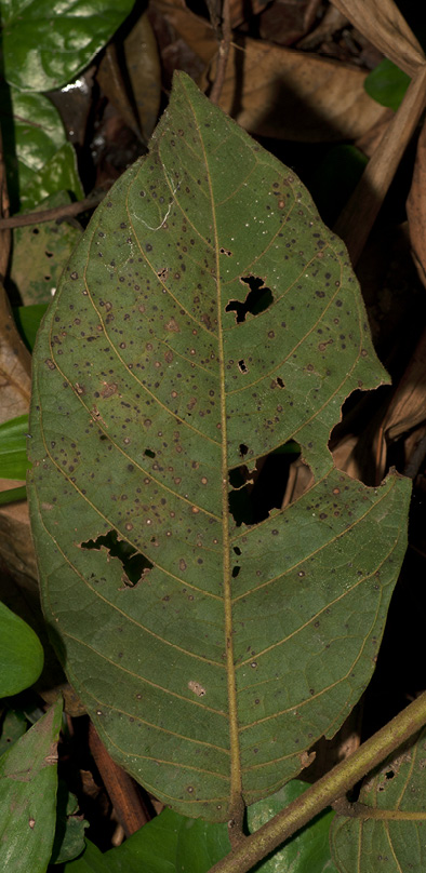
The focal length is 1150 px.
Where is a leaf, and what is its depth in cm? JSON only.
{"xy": [171, 458], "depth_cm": 21.5}
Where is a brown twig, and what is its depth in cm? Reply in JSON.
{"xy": [119, 788], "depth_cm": 26.2}
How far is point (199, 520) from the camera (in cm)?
21.8
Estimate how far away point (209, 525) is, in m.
0.218
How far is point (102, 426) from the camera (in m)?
0.214
